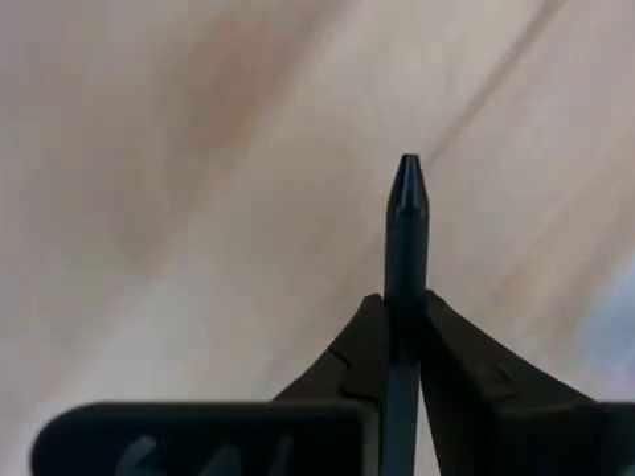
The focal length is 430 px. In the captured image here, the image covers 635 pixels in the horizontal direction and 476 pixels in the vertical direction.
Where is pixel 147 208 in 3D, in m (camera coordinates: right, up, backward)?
(-0.042, 0.007, -0.112)

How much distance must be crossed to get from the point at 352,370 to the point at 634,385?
143 millimetres

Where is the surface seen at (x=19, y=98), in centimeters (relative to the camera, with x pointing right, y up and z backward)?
(-6.5, 3.1, -10.0)

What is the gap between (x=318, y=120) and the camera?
0.355ft

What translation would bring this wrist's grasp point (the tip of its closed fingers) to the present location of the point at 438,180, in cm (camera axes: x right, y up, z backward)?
(1.3, 3.5, -0.9)

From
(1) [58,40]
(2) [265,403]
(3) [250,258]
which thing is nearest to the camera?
(2) [265,403]

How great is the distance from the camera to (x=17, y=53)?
97 mm

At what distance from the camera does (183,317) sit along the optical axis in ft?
0.405

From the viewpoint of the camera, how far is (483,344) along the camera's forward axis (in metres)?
0.074

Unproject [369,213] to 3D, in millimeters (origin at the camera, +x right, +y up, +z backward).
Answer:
(15, 7, -118)

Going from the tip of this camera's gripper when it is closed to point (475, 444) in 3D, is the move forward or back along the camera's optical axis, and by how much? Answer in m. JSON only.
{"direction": "back", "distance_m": 0.047}

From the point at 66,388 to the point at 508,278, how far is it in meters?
0.135

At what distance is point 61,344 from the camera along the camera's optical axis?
0.122 metres

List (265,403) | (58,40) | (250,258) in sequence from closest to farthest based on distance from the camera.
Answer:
(265,403) < (58,40) < (250,258)

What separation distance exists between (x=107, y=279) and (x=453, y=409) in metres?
0.092

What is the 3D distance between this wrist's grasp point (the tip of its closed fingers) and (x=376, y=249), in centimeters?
2.2

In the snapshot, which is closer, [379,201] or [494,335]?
[379,201]

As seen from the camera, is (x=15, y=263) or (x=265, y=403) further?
(x=15, y=263)

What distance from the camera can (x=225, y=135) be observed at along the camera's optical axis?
0.352ft

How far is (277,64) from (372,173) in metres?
0.036

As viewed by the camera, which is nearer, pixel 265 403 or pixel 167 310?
pixel 265 403

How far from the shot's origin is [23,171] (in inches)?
4.16

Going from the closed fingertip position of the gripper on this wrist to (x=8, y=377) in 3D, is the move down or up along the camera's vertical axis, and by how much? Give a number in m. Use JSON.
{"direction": "down", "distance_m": 0.019}

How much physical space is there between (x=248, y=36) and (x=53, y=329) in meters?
0.092

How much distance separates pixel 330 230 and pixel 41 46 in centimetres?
7.7

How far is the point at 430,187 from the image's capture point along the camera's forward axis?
0.117 m

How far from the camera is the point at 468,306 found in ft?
0.437
